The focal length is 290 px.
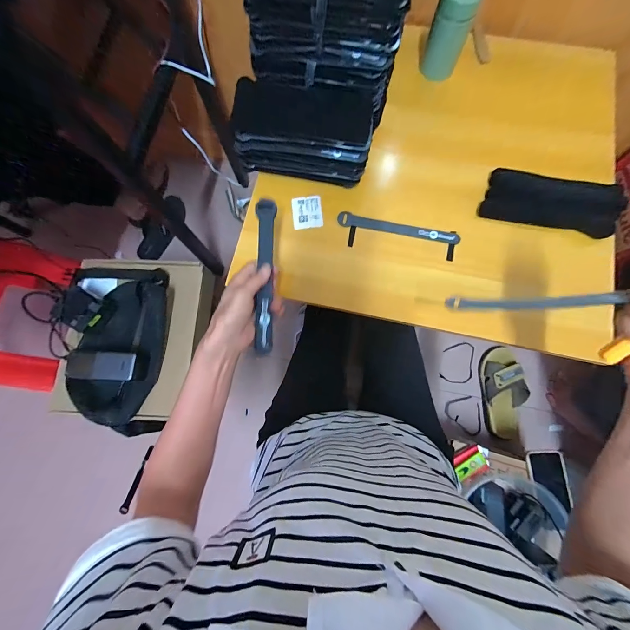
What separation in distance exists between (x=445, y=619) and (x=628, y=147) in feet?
3.660

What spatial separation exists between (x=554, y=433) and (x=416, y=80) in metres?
1.003

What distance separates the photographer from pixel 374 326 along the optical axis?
22.93 inches

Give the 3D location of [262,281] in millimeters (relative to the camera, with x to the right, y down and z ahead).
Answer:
(-65, -41, 354)

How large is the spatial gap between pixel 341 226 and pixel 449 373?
25.84 inches

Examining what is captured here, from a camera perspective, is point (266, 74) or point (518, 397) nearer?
point (266, 74)

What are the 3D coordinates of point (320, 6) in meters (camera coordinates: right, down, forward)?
(0.007, -0.382, 0.358)

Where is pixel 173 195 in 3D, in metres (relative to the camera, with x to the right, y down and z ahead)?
(-0.511, -0.434, 1.050)

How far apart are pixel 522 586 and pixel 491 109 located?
2.393 ft

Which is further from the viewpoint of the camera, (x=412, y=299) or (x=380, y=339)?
(x=380, y=339)

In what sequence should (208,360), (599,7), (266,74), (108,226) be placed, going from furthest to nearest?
(108,226) → (599,7) → (266,74) → (208,360)

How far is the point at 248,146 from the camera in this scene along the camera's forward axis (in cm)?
45.1

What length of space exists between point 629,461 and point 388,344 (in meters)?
0.351

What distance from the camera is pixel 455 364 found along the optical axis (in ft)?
3.013

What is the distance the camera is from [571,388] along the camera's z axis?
0.831 m

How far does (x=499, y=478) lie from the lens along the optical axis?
67.1cm

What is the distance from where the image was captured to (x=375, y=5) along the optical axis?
1.192 feet

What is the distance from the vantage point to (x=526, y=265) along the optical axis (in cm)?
43.1

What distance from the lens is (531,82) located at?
20.86 inches

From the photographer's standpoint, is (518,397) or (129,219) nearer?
(518,397)

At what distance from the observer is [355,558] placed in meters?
0.188

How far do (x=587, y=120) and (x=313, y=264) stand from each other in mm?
559

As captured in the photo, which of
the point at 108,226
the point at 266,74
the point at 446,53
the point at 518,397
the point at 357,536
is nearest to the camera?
the point at 357,536
